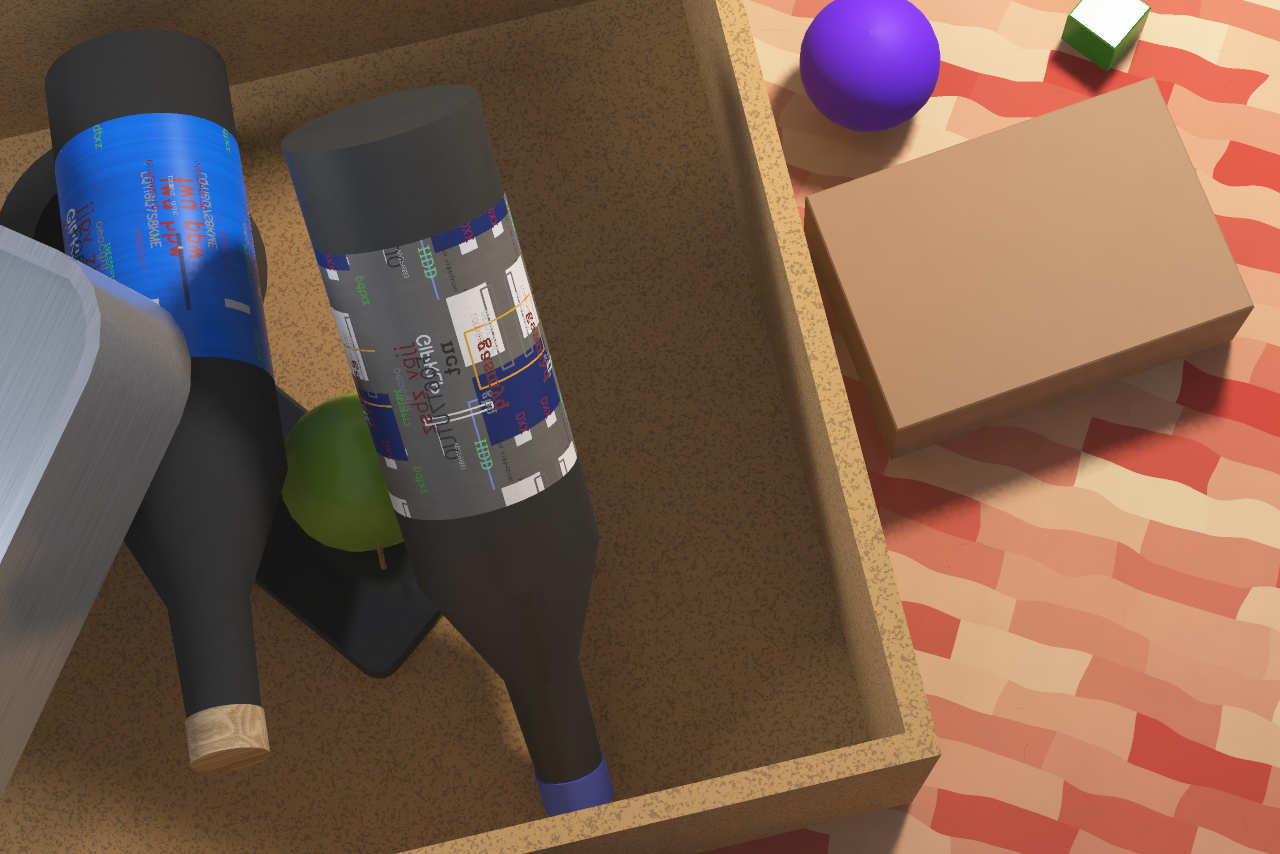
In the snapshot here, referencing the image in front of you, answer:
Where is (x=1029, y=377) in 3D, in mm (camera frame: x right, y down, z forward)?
(163, -21, 1002)

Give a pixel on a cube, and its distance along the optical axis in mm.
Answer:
[1105, 28], 1066 mm

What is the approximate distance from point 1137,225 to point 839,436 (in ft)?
0.709

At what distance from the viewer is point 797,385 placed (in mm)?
964

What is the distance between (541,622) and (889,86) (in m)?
0.284

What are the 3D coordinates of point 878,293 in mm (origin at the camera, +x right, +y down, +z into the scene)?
(101, -57, 1015)

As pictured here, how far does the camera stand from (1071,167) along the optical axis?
1.025 metres

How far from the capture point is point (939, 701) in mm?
1020

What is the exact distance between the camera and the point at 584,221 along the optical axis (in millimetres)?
1080

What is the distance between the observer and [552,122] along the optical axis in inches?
43.01

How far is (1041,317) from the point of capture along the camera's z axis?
1.009m

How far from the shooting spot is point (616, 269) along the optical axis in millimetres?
1073

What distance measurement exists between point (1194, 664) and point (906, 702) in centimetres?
22.0

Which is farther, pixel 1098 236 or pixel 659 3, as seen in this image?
pixel 659 3

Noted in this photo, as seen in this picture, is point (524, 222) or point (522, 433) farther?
point (524, 222)

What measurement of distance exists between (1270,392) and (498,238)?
367 mm

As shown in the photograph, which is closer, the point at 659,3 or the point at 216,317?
the point at 216,317

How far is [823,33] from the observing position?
1042 millimetres

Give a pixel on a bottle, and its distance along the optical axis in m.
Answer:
[200,267], 0.945 m
